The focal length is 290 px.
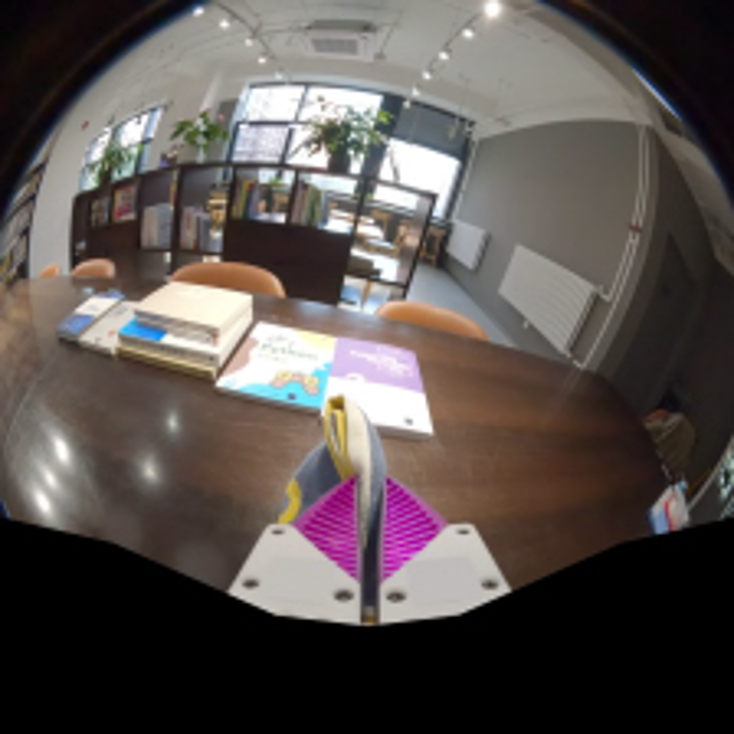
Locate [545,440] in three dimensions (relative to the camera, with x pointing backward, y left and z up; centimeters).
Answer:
(-53.2, -39.5, -16.6)

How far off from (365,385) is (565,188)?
128.52 inches

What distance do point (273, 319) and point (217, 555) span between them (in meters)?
0.556

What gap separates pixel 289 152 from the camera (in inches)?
173.02

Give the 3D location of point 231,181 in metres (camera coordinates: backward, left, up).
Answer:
(-1.191, 0.748, 1.009)

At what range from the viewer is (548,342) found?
245.5 cm

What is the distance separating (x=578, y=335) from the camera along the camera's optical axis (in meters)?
2.013

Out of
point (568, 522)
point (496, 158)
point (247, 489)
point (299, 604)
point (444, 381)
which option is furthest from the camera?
point (496, 158)

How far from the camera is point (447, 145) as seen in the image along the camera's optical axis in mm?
4299

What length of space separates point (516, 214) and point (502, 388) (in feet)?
11.681

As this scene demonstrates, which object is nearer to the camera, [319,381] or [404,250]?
[319,381]

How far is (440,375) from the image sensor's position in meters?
0.650

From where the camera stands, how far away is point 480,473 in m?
0.427

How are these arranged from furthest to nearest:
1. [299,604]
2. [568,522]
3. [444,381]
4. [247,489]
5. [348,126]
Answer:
[348,126] → [444,381] → [568,522] → [247,489] → [299,604]

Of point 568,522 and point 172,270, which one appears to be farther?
point 172,270

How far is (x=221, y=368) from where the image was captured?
18.89 inches

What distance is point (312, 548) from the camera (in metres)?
0.082

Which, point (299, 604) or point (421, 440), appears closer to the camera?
point (299, 604)

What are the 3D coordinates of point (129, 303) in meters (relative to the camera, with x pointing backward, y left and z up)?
(-0.552, 0.643, 0.170)

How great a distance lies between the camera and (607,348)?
5.335 ft

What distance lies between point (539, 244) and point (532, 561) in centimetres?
335.1

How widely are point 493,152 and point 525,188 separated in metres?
1.540

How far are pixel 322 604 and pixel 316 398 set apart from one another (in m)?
0.415
